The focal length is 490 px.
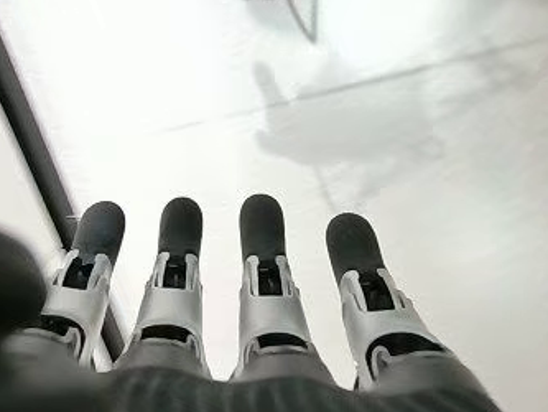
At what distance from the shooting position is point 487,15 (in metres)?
0.53

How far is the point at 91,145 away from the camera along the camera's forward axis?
609 millimetres

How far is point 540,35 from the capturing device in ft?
1.74

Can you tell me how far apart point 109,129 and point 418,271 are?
42.7cm

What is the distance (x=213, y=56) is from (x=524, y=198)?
379 mm

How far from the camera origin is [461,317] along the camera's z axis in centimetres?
66.8

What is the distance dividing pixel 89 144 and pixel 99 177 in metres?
0.04

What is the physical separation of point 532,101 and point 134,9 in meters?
0.43

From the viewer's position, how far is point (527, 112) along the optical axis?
561 millimetres

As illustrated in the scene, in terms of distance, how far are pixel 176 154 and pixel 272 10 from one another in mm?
200

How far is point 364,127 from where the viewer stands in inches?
22.91

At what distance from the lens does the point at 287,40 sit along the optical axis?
551mm

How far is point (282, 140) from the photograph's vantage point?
59.5 centimetres

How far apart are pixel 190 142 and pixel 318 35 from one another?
190 mm

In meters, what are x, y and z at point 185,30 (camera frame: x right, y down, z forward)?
(-0.102, -0.201, 0.554)

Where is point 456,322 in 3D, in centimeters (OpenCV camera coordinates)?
(22.7, 14.8, 67.1)

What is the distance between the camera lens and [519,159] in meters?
0.58

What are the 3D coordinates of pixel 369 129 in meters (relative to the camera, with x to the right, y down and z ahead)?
(0.104, -0.086, 0.583)
